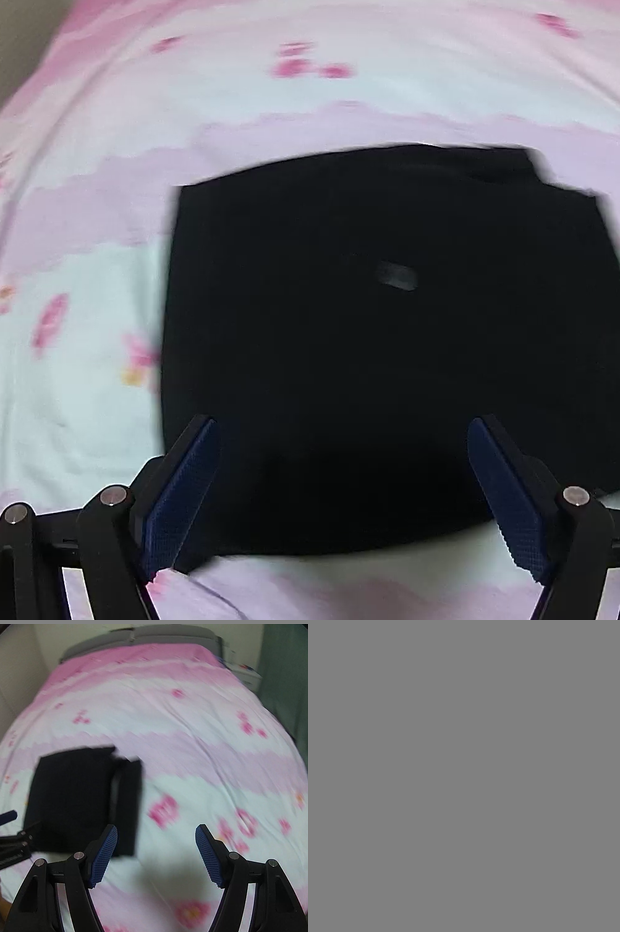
Hey, which is nearer the camera, the pink flowered bedspread located at (410,54) or the black pants located at (398,345)?
=> the black pants
Which of these two is further from the camera: the point at (465,551), the point at (514,14)?
=> the point at (514,14)
Please tell me the depth of the point at (162,604) as seen from the camera. Measure in cm.
=> 23.6 cm
What is the depth value of the point at (330,505), in cm?
=> 20.2 cm
Along the viewing direction, how far away is the point at (153,378), in cm?
=> 28.2 cm
Are the camera and the point at (222,297) separated by more than 50 cm? Reply YES or NO.
=> NO
